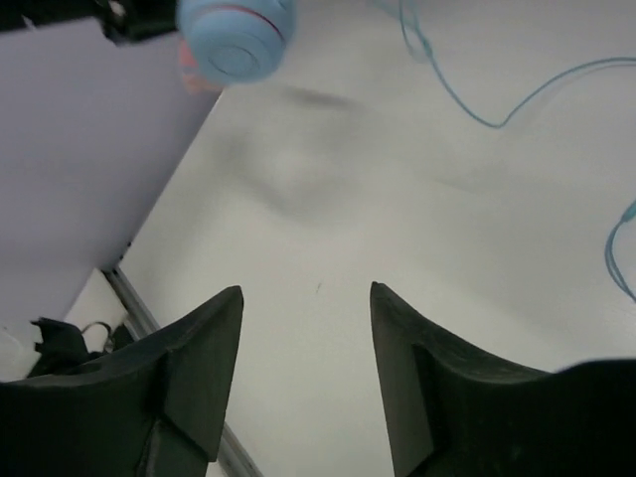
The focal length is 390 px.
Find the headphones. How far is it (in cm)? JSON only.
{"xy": [237, 39], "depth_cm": 25.8}
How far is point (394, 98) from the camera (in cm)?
45.9
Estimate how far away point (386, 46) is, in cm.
49.9
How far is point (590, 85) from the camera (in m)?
0.33
